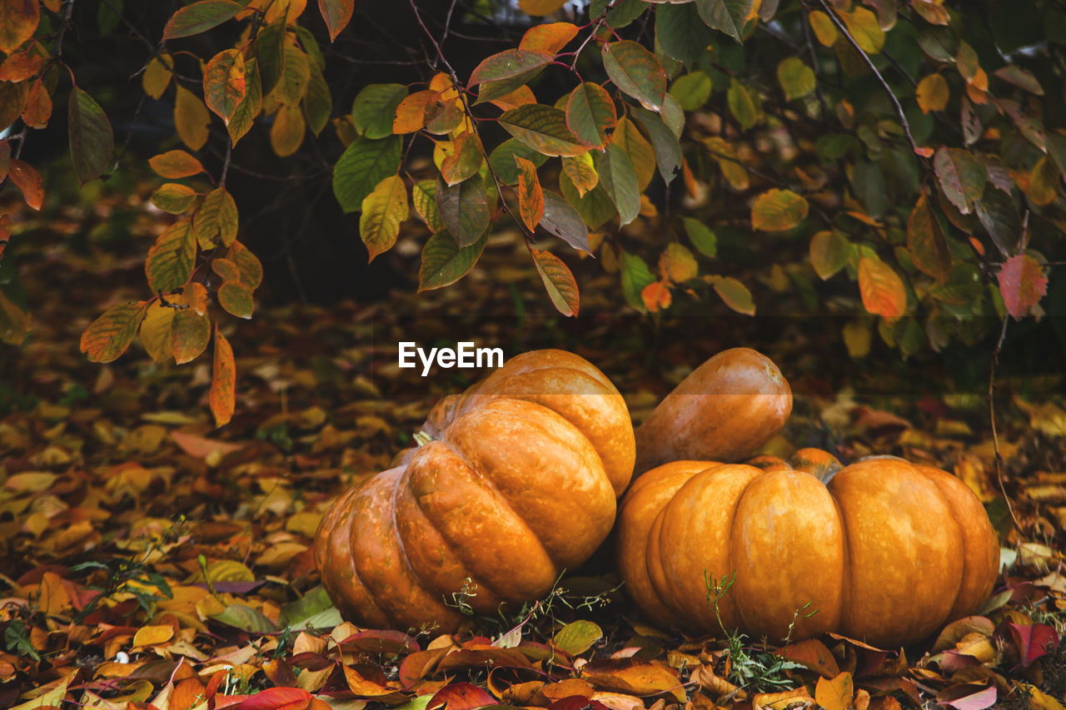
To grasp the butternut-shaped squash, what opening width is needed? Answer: 9.8 centimetres.
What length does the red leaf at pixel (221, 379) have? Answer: 7.6 centimetres.
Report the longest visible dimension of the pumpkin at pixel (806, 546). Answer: 31.9 centimetres.
